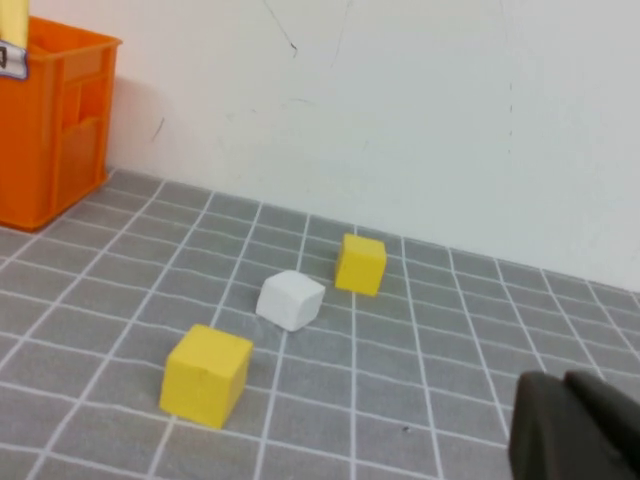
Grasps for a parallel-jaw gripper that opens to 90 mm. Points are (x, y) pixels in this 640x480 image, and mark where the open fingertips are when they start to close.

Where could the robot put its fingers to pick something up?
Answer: [[155, 373], [254, 406]]

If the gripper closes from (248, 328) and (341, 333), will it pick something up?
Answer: No

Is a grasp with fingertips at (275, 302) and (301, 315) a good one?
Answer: No

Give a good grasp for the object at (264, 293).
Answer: [[258, 292], [320, 326]]

